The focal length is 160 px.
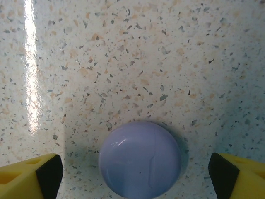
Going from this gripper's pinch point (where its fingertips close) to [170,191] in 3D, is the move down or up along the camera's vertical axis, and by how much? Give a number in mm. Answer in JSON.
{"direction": "down", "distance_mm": 32}

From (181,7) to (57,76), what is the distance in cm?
7.9

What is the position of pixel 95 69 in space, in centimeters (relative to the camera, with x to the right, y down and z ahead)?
(-2.2, -1.9, 9.4)

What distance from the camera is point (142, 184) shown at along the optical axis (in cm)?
9.2

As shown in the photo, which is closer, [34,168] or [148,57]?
[34,168]

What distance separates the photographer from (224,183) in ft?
0.257

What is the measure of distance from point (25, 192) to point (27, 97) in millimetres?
56

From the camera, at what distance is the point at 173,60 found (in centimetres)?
9.3

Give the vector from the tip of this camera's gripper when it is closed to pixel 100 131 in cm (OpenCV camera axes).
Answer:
(-2.2, -1.5, 1.1)

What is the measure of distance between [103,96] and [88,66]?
0.019m

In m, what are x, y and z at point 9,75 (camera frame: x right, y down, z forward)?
(-0.072, -0.015, 0.094)

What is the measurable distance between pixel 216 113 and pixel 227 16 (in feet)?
0.184

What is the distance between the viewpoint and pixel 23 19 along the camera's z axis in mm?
86

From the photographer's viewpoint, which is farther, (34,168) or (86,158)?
(86,158)

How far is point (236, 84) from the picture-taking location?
0.319 ft

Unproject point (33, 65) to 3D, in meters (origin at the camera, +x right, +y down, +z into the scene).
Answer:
(-0.058, -0.021, 0.093)

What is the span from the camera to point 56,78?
95 mm

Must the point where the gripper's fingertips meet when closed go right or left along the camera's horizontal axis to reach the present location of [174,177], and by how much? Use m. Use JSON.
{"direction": "right", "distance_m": 0.023}

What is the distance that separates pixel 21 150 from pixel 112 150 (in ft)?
0.218

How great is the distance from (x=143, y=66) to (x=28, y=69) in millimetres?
67

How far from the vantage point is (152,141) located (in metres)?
0.087

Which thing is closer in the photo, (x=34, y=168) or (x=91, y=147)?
(x=34, y=168)

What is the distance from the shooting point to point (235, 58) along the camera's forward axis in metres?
0.093

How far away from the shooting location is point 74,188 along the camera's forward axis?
11.6 centimetres

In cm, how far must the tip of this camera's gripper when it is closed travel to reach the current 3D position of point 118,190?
2.0
